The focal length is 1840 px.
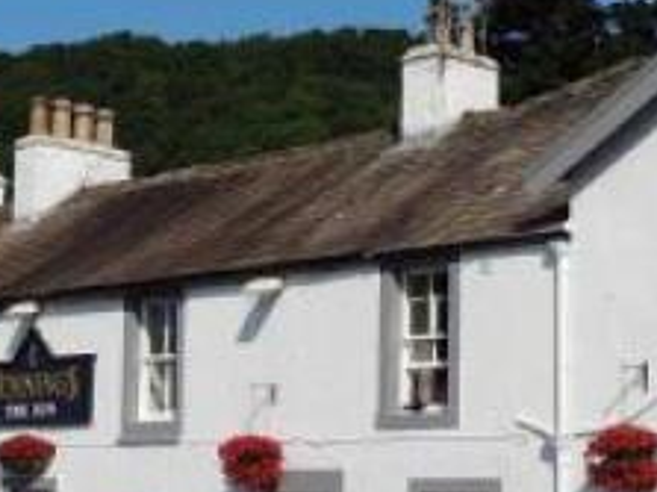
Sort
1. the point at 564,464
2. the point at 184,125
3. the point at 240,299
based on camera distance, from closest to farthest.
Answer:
the point at 564,464, the point at 240,299, the point at 184,125

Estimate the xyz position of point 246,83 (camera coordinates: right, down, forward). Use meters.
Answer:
(-3.36, -6.62, 75.51)

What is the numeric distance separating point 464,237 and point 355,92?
158 feet

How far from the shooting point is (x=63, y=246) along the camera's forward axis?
27.2 m

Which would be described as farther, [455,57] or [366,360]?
[455,57]

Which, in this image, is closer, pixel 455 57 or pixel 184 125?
pixel 455 57

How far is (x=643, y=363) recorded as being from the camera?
58.9 ft

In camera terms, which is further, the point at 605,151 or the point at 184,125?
the point at 184,125

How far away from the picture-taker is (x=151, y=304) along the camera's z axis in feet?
77.8

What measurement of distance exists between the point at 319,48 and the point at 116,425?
180 feet

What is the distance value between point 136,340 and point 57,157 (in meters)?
7.46

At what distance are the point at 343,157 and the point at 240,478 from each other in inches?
229

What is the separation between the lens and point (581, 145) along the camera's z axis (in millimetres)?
18479

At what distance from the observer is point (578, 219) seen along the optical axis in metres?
18.8

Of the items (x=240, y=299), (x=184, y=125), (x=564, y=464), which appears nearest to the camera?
(x=564, y=464)

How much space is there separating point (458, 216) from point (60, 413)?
693 centimetres

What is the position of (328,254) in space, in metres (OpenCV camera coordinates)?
(0.00, 0.10, 21.09)

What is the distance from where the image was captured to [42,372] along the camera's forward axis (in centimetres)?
2490

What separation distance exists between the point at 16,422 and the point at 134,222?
350 cm

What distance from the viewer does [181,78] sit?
3124 inches

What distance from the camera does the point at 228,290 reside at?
22.5 meters

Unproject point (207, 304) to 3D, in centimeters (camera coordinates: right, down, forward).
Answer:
(-148, 73, 2273)

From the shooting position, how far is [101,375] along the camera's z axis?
23982 millimetres
